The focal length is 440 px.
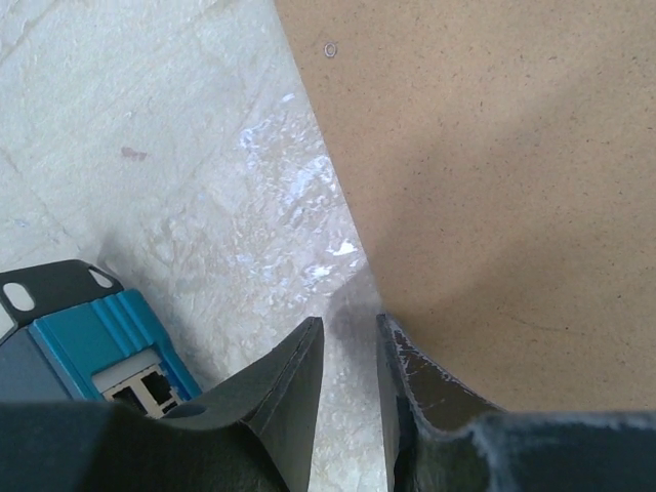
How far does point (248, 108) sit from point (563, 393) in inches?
5.54

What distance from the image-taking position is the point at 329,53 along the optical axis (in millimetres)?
141

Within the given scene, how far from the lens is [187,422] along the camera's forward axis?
6.9cm

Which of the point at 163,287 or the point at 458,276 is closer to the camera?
the point at 458,276

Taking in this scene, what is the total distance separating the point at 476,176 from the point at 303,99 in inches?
2.44

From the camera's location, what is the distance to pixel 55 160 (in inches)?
7.70

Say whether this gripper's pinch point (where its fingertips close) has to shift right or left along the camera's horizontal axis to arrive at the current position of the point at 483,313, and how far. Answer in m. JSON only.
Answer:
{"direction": "right", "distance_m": 0.041}

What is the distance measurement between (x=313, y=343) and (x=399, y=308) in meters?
0.041

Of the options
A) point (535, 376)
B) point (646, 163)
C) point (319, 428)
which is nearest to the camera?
point (646, 163)

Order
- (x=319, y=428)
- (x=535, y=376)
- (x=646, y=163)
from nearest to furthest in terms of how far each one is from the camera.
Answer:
(x=646, y=163) → (x=535, y=376) → (x=319, y=428)

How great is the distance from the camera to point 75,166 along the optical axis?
192mm

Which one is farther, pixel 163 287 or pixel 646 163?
pixel 163 287

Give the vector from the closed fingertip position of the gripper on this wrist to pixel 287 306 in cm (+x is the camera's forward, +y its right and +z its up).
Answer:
(1.6, -2.3, 0.4)

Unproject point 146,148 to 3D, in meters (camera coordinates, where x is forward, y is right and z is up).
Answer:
(0.176, -0.069, 0.037)

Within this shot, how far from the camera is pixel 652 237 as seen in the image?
0.369 ft

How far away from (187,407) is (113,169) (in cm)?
13.6

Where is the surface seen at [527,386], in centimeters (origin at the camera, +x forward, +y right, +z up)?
(13.5, 6.4, -4.5)

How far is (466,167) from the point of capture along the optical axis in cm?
12.9

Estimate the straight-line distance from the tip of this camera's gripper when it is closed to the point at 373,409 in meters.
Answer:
0.035

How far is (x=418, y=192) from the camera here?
0.136 meters

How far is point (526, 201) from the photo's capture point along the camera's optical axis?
12.5 cm

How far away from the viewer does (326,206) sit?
15.1cm

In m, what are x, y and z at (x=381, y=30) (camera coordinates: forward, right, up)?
(0.133, 0.017, 0.065)

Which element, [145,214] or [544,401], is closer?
[544,401]

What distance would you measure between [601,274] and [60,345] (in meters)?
0.173

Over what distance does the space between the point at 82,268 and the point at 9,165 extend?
6.5cm

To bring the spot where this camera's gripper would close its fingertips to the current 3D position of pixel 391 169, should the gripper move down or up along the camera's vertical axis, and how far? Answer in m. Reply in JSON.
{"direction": "up", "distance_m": 0.050}
